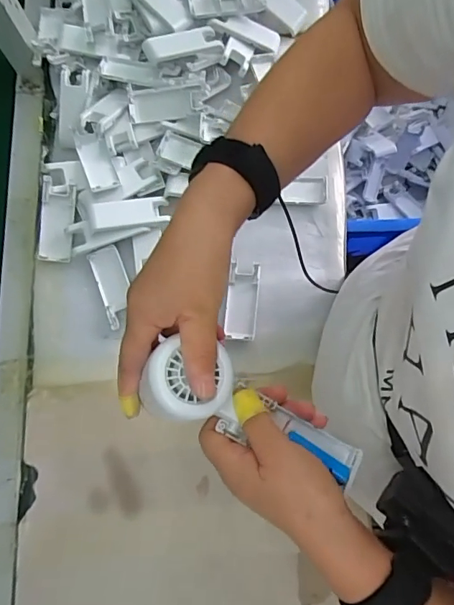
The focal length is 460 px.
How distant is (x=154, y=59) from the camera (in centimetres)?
60.4

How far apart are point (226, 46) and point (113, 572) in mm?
673

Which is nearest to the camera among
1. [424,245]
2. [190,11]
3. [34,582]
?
[424,245]

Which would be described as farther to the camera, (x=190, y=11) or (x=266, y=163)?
(x=190, y=11)

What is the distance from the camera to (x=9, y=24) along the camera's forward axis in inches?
22.78

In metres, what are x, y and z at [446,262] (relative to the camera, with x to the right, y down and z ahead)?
(0.113, -0.021, 0.234)

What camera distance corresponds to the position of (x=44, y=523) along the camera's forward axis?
534 mm

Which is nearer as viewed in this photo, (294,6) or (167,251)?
(167,251)

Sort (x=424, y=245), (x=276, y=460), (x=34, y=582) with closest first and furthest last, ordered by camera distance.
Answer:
(x=424, y=245) → (x=276, y=460) → (x=34, y=582)

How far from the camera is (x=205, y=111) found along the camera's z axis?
59.9 cm

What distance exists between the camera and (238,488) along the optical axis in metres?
0.30

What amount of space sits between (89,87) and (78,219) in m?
0.18

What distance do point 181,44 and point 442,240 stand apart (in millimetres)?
504

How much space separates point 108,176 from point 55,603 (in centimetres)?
49.9

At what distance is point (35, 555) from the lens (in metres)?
0.53

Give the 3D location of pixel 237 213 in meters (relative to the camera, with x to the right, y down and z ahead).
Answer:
(0.007, -0.060, 0.309)

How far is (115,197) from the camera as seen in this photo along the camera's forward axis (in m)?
0.58

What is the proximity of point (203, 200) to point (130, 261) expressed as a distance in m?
0.31

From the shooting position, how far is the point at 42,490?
21.18 inches

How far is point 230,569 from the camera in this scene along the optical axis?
0.53 m

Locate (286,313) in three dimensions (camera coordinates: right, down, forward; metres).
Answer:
(0.077, 0.014, 0.586)

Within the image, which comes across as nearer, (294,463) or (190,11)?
(294,463)

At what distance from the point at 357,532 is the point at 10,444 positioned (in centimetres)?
42.9
